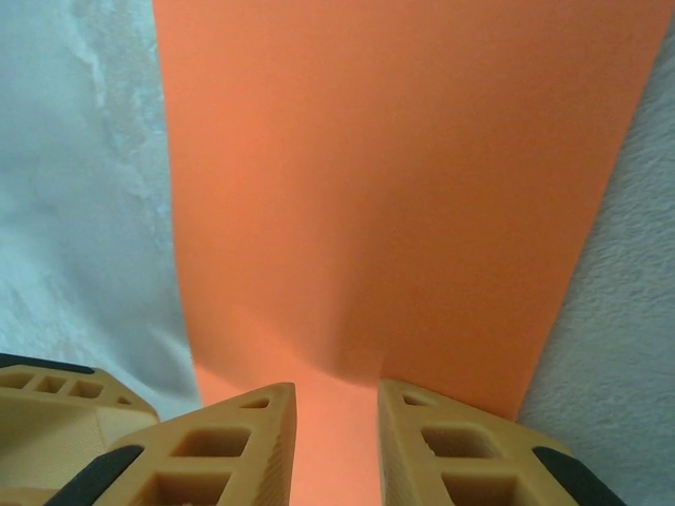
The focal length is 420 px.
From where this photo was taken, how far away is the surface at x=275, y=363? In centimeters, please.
11.5

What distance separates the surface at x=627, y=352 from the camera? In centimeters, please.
6.2

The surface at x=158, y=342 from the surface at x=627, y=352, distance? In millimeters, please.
150

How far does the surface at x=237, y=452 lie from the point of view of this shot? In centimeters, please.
7.3

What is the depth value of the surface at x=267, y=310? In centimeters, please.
10.9

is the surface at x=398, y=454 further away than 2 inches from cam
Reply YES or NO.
YES

